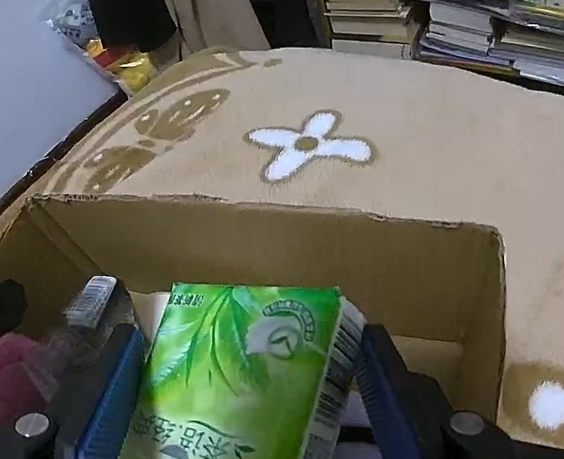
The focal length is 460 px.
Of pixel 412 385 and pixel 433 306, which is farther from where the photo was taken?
pixel 433 306

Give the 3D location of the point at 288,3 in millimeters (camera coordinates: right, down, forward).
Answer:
(24, -567, 1067)

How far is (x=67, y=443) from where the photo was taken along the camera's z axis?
0.07 m

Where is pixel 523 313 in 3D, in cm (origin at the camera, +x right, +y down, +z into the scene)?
(14.4, 5.1, 24.6)

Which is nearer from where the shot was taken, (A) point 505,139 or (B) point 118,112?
(A) point 505,139

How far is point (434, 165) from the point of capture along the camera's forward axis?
340 millimetres

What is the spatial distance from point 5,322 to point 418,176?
288 mm

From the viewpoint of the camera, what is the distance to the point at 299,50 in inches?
20.55

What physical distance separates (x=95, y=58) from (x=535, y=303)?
111.5 centimetres

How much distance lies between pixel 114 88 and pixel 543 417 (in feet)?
4.44

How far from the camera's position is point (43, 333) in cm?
25.3

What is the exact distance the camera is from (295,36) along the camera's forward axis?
1.12 meters

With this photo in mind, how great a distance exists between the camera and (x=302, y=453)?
89 millimetres

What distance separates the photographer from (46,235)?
0.813 feet

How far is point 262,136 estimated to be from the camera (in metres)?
0.40

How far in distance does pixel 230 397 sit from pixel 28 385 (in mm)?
128

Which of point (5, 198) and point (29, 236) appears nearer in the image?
point (29, 236)

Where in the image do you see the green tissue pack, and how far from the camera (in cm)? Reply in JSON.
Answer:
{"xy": [229, 431], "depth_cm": 9.3}
